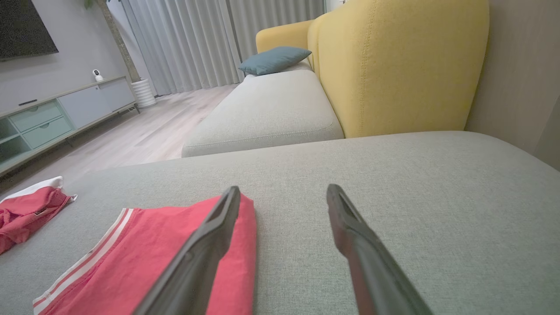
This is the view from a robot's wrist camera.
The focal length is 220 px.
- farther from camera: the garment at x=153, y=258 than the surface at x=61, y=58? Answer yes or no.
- no
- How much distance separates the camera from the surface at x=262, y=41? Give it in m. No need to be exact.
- 2.63 meters
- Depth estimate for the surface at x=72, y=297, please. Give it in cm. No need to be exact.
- 21 centimeters
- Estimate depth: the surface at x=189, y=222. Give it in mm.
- 264 millimeters
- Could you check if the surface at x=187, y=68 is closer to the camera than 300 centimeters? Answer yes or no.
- no
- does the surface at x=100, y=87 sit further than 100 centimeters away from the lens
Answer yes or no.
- yes
